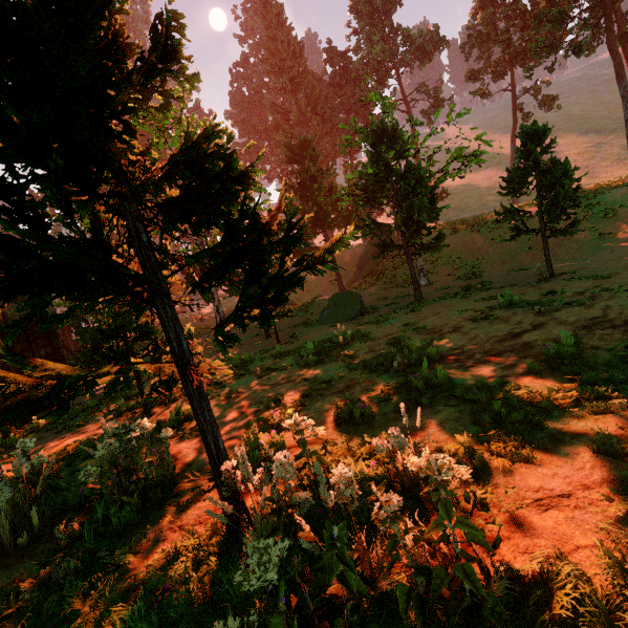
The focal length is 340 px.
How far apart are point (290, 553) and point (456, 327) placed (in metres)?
8.91

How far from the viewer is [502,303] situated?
1072 centimetres

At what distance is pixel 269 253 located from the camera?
293 centimetres

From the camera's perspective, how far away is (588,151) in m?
45.1

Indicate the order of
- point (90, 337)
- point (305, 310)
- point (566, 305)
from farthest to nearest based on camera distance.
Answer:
point (305, 310)
point (90, 337)
point (566, 305)

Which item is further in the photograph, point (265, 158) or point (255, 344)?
point (265, 158)

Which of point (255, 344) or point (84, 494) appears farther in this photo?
point (255, 344)

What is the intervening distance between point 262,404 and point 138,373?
11.4 feet

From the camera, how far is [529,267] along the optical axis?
18507mm

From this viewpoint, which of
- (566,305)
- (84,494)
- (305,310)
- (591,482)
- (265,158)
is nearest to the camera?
(591,482)

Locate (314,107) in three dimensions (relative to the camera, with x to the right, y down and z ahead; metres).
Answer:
(0.01, -25.63, 42.37)

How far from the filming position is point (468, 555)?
83.3 inches

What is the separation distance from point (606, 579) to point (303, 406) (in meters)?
5.25

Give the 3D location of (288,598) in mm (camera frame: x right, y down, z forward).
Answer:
(-155, 1762, 2039)

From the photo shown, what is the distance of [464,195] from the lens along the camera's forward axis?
49.1 m

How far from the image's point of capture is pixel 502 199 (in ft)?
138

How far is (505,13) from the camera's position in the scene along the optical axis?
31.7 meters

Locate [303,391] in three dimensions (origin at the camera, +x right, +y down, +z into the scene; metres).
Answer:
(-0.25, 1.84, 7.85)

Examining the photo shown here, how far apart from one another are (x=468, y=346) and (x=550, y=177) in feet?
31.5

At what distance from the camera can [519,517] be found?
2.77 metres

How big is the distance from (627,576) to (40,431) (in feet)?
41.8

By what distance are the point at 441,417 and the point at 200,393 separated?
345cm

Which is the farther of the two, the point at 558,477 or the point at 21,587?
the point at 21,587
